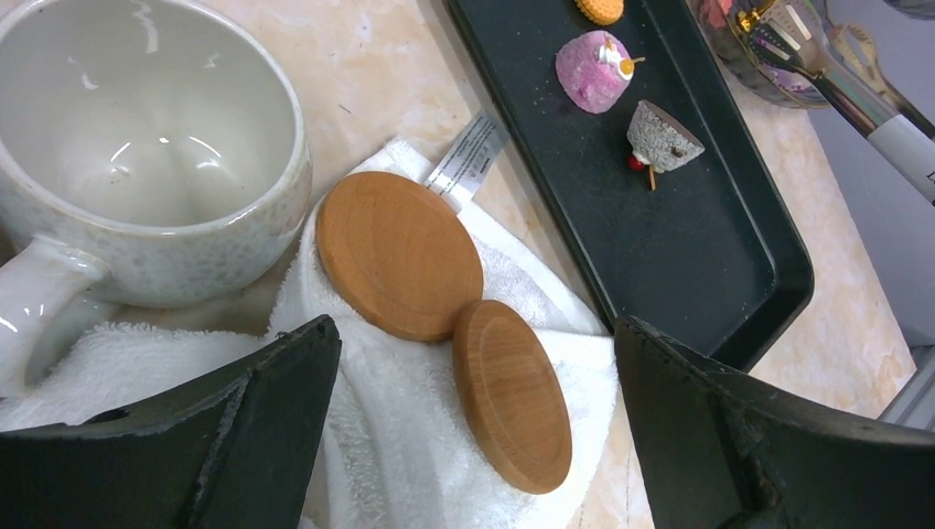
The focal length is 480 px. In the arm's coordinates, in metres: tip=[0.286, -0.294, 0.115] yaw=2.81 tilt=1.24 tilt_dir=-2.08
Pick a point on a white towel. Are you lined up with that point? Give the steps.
White towel: pixel (374, 453)
Spot straight below the gripper: (410, 350)
Error right in the picture ≈ -0.023 m
Error up in the picture ≈ -0.038 m
Picture right, in the arm's axes = (cos(yaw), sin(yaw)) = (cos(2.81), sin(2.81)) = (-0.946, 0.326)
Picture up, in the arm's axes = (-sin(yaw), cos(yaw)) = (-0.326, -0.946)
Move = error right × picture right + error up × picture up = -0.023 × (-0.946, 0.326) + (-0.038) × (-0.326, -0.946) = (0.034, 0.028) m
New position = tip + move = (0.286, -0.294) + (0.034, 0.028) = (0.320, -0.266) m
Length of the move = √(0.034² + 0.028²) = 0.044 m
Lined up (within 0.02 m)? 0.044 ≥ 0.02, so no
